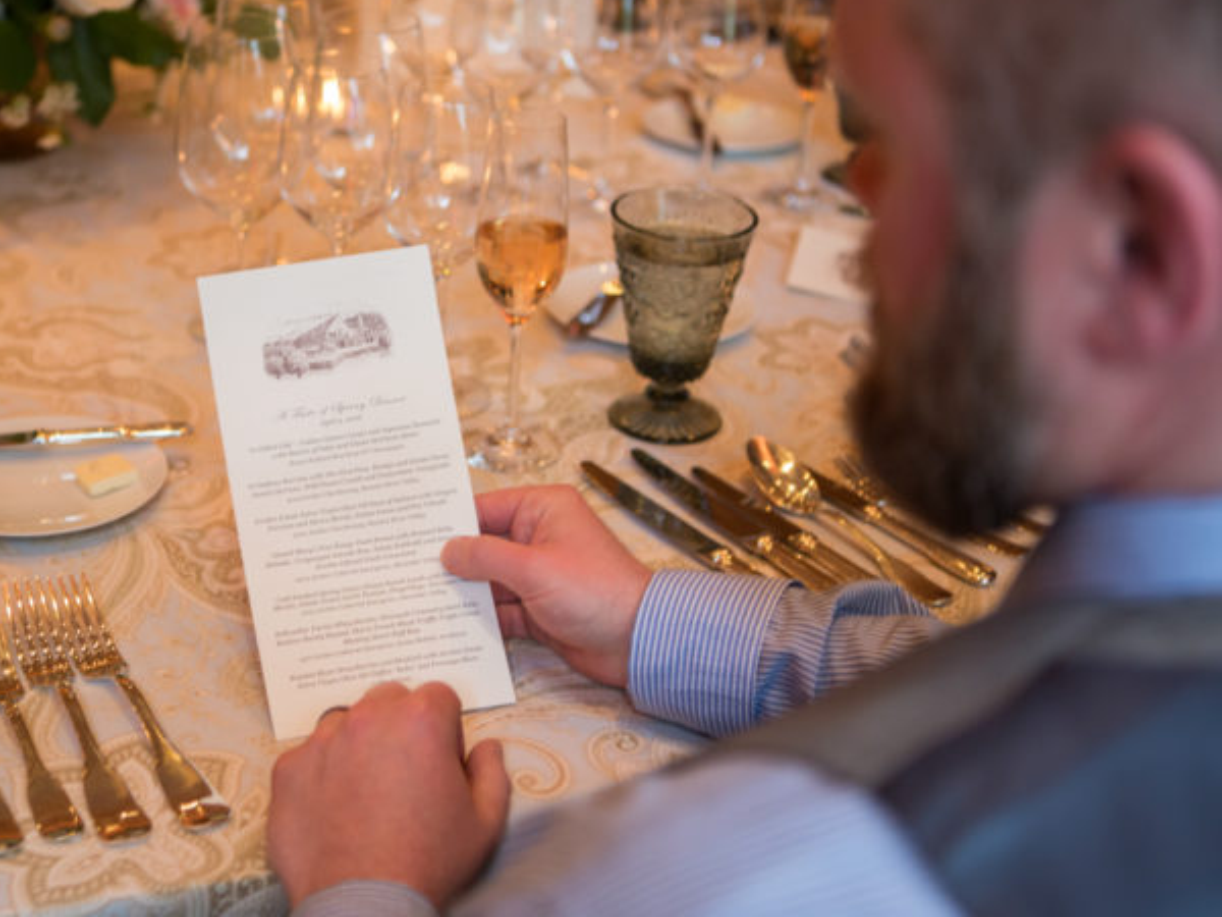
the depth at the wine glass @ (522, 257)? 1206 millimetres
If you measured straight from the white menu card @ (347, 483) to the butter knife @ (45, 437) with a ruler, what would you get? 229 millimetres
Please compare the surface at (764, 532) and the surface at (1056, 398) and say which is nearer to the camera. the surface at (1056, 398)
In this picture, how far from the camera is the white menu card @ (347, 483)? 1043 millimetres
At what distance from the camera does the butter knife @ (45, 437) appear? 1190 millimetres
Along the viewing direction, how far away is the surface at (359, 510)? 1041 millimetres
How far would I have to move to get from the surface at (524, 143) to the wine glass @ (522, 257) in a straight line? 64 millimetres
